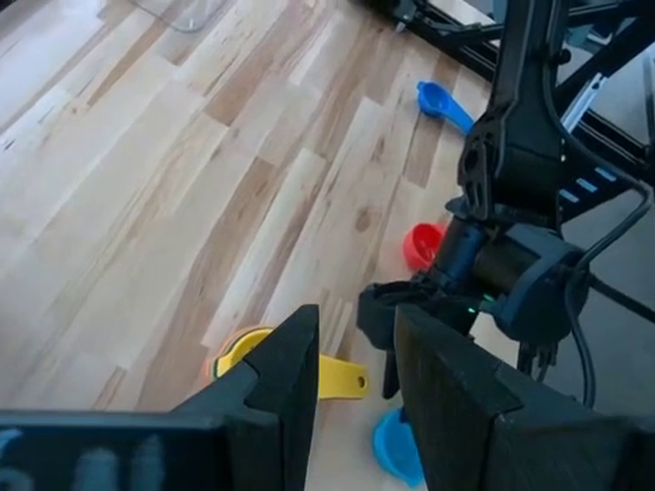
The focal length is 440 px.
Prompt: If I'm looking through this camera, how far away is the spot at pixel column 494, row 218? A rough figure will do. Write numbers in words.
Response: thirty-four centimetres

Prompt: Using depth, how far is the spot at pixel column 490, row 128 from the spot at pixel column 494, row 218? A rough figure will do. Write numbers in words.
Response: eight centimetres

Prompt: How distant is the spot at pixel column 545, row 120 from the spot at pixel column 73, row 240? A rough figure will do. Write numbers in words.
Response: forty-three centimetres

Prompt: Distance from the spot at pixel column 350, row 246 to the spot at pixel column 569, row 214? A rough figure will do. Write numbers in words.
Response: sixty-five centimetres

Prompt: distance from camera to the spot at pixel column 490, row 128? A rough figure will do. Write numbers in words.
Response: thirty-six centimetres

Prompt: How far back from the lens is the spot at pixel column 545, row 120? A rough figure will do. Write numbers in words.
Response: thirty-six centimetres

Prompt: How far away from the viewer does the spot at pixel column 350, row 246 sit? A rough figure will do. Write numbers in words.
Response: fifty-three centimetres

